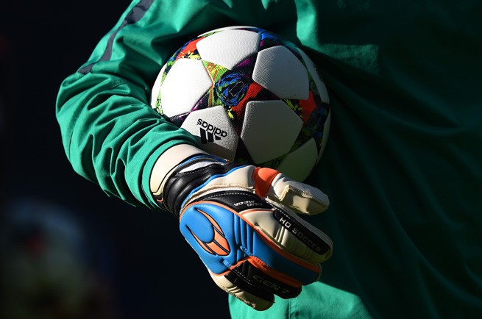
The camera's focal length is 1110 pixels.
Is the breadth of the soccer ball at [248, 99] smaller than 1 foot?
Yes
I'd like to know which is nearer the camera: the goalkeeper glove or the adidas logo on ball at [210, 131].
The goalkeeper glove
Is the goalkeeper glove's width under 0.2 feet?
No
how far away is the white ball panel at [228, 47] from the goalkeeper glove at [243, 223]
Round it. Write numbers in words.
One foot
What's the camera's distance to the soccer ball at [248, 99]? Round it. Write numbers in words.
Five feet
